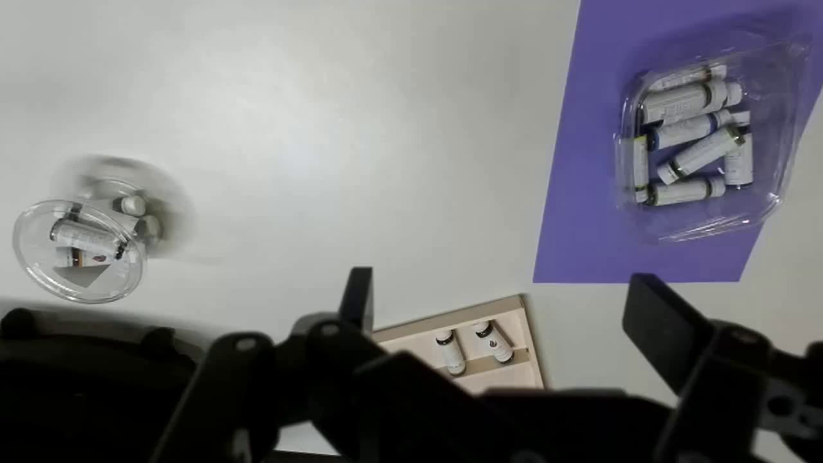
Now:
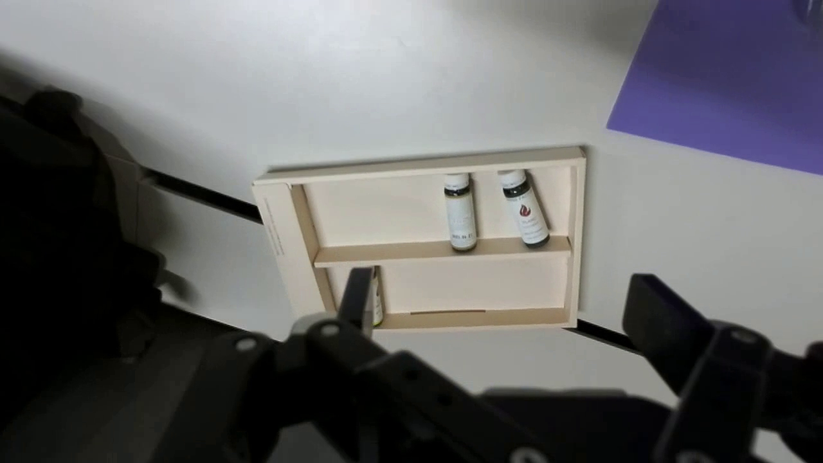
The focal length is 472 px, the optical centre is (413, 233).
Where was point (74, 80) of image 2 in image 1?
[169, 320]
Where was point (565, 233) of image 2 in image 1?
[524, 346]
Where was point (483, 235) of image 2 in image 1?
[469, 359]
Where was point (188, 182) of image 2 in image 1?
hidden
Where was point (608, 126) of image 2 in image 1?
[534, 281]
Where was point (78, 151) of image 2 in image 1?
[182, 368]
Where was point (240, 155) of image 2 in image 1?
hidden
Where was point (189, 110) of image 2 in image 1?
[252, 322]
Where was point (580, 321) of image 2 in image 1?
hidden
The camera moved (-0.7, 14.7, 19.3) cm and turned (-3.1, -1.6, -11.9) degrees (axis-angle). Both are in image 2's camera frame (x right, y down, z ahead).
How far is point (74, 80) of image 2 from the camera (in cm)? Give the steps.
In image 1: (169, 320)
Lens distortion: small
With the camera's turn undone = (169, 320) rotated by (3.1, 1.6, 11.9) degrees = (177, 243)
Shift in y = 243 - 80 = 163 px
Pixels from centre = 243 - 233 = 10 px
Depth = (focal length × move down - pixels from centre × move ahead) / shift = (472 × 14.7 - 10 × 19.3) / 163 = (6938.4 - 193) / 163 = 6745.4 / 163 = 41.4 cm
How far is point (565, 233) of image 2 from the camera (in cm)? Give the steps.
In image 1: (524, 346)
Lens distortion: small
With the camera's turn undone = (524, 346) rotated by (3.1, 1.6, 11.9) degrees = (513, 342)
Shift in y = 342 - 233 = 109 px
Pixels from centre = 342 - 233 = 109 px
Depth = (focal length × move down - pixels from centre × move ahead) / shift = (472 × 14.7 - 109 × 19.3) / 109 = (6938.4 - 2103.7) / 109 = 4834.7 / 109 = 44.4 cm
